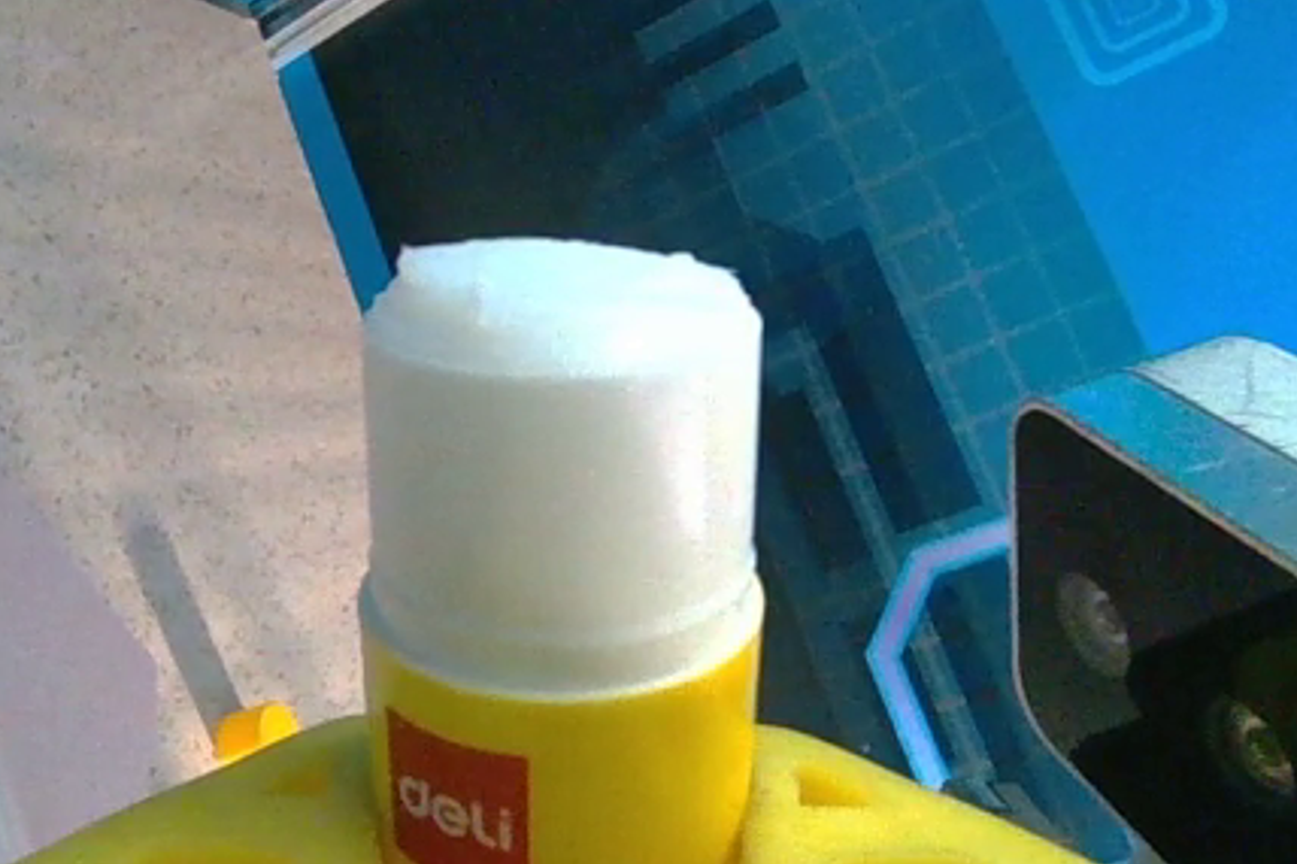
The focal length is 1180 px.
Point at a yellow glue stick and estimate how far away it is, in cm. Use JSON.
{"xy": [562, 389], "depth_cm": 6.1}
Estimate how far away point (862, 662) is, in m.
0.695
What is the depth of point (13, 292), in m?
0.501
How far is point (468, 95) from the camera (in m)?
0.806
